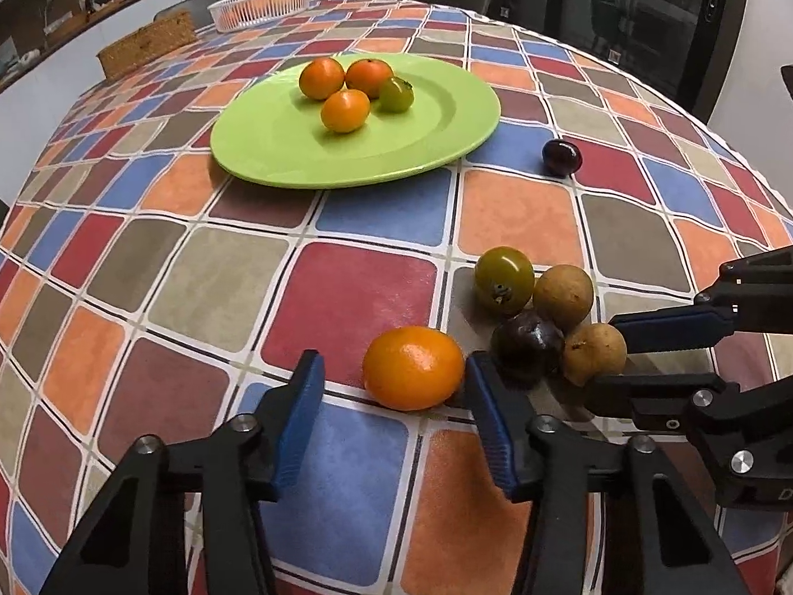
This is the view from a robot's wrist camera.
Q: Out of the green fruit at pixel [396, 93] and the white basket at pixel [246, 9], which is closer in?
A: The green fruit, it seems.
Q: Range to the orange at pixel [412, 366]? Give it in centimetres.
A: Approximately 10.8 cm.
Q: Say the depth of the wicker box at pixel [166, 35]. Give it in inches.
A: The camera is 21.4 in from the wicker box at pixel [166, 35].
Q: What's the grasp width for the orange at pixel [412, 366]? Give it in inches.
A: Close to 1.4 in.
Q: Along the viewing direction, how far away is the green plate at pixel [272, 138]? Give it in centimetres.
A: Roughly 23.0 cm.
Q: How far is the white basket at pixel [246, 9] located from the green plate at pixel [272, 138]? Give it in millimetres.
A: Estimated: 618 mm.
